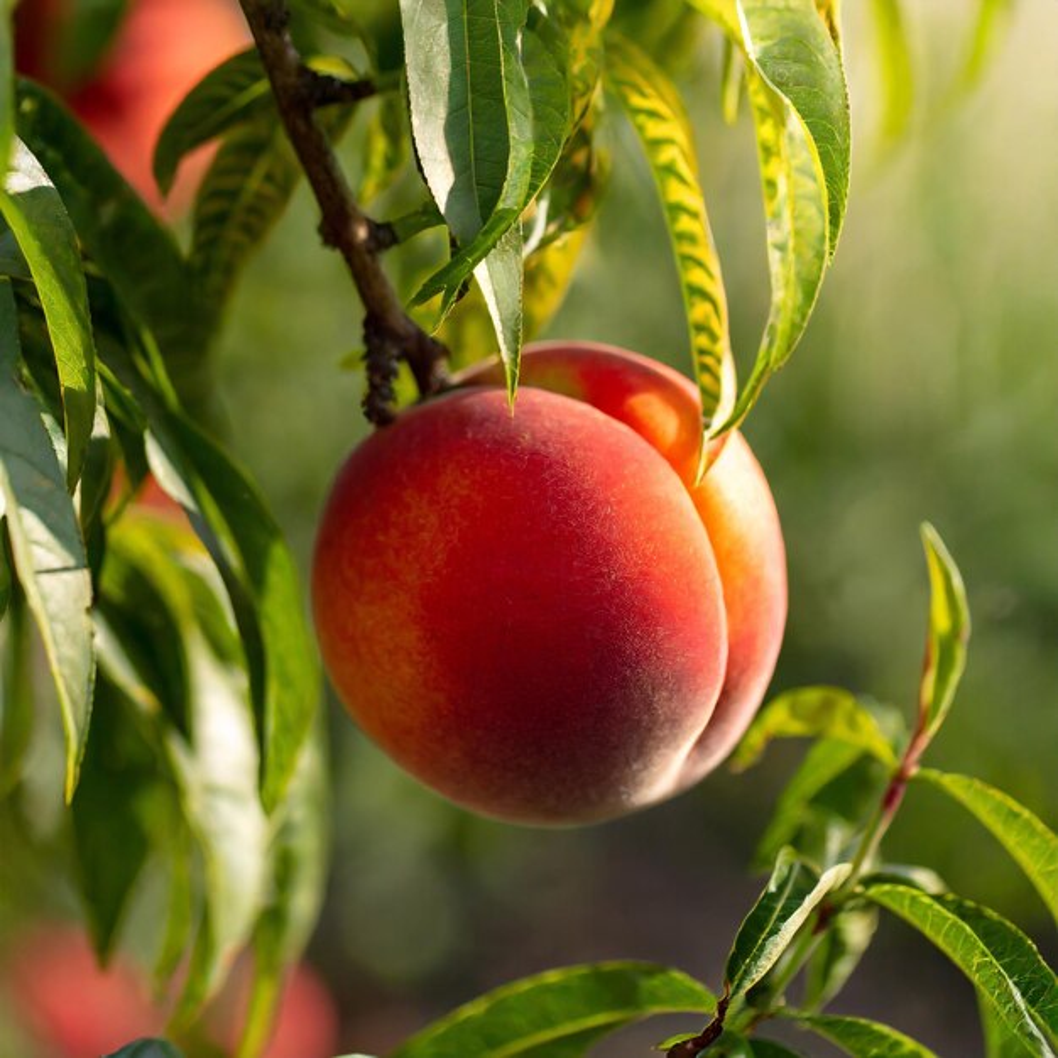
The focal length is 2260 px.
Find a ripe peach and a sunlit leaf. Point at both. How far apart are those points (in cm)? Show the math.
Ripe peach: at (553, 590), depth ≈ 33.2 cm
Sunlit leaf: at (680, 213), depth ≈ 35.3 cm
Difference across the image ≈ 6.2 cm
Depth difference = 35.3 − 33.2 = 2.1 cm
Distance = √(difference across the image² + depth difference²) = √(6.2² + 2.1²) = 6.5 cm
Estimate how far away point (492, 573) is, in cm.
33.2
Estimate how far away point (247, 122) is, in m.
0.39
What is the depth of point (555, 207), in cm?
36.5
